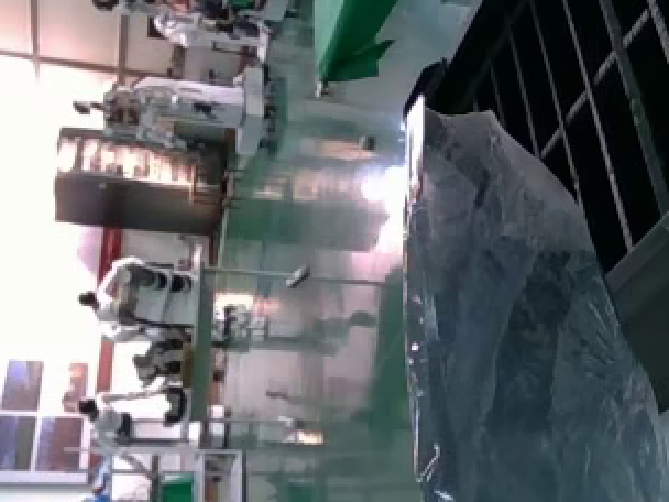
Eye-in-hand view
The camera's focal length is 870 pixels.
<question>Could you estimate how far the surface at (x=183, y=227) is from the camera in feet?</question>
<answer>24.9 ft</answer>
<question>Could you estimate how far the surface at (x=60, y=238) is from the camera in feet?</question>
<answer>26.2 ft</answer>
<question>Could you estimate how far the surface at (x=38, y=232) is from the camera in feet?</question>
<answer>26.2 ft</answer>
